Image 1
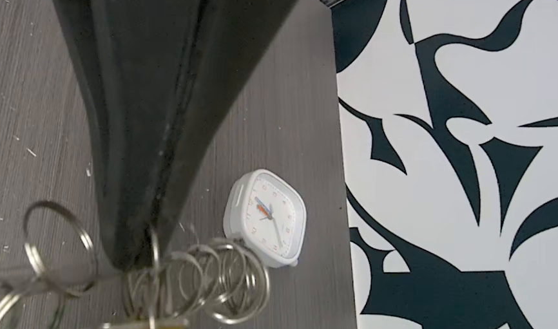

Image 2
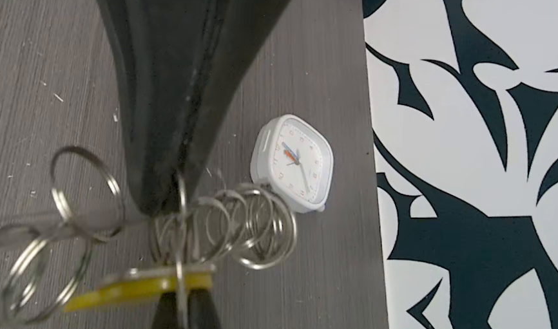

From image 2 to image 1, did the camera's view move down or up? up
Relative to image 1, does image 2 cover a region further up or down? down
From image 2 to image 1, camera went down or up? up
